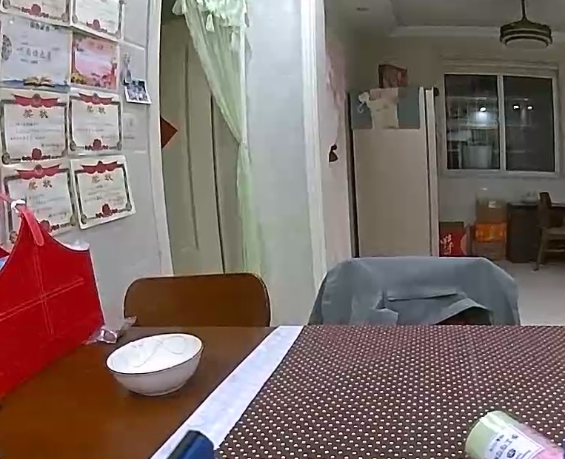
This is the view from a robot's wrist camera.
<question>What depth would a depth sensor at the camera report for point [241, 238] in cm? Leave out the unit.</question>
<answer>254</answer>
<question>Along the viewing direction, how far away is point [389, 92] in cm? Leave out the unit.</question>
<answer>383</answer>
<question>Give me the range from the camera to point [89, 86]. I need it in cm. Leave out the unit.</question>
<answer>131</answer>
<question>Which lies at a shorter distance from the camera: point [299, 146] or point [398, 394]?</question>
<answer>point [398, 394]</answer>
